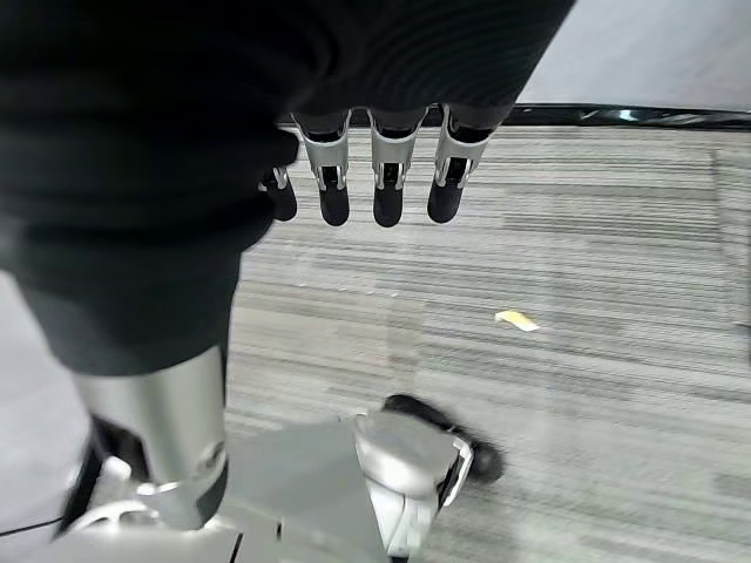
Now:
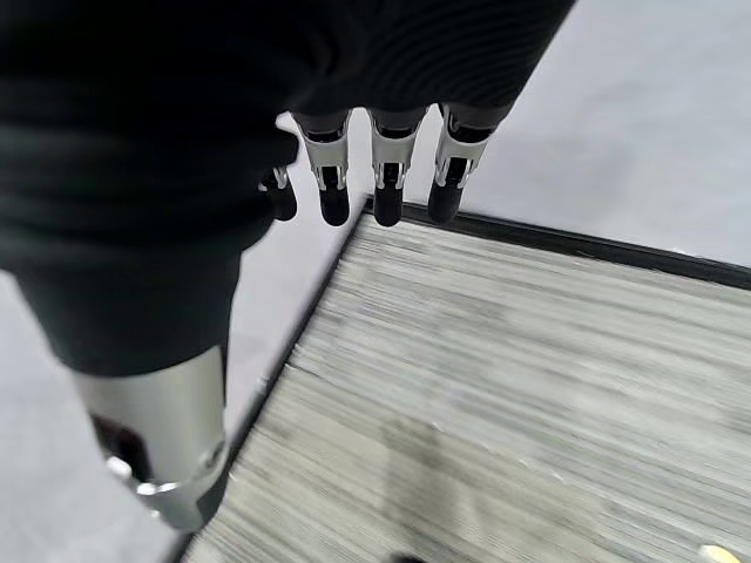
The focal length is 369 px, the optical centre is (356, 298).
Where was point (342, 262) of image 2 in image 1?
hidden
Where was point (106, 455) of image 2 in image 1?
on the gripper
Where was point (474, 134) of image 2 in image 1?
on the gripper
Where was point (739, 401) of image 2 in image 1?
[519, 208]
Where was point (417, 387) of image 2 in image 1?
[281, 259]
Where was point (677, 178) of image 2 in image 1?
hidden
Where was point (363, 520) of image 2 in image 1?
[250, 369]
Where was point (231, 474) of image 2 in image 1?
hidden
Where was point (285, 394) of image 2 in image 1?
hidden
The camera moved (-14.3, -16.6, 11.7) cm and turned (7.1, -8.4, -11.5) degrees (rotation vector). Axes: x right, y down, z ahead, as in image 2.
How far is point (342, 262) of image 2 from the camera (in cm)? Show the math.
Same point in image 1: hidden, so can't triangulate
Depth by eye ≈ 84.0 cm
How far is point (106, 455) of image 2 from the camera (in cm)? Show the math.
Same point in image 1: it moves with the camera, so can't triangulate
Depth by eye ≈ 7.4 cm
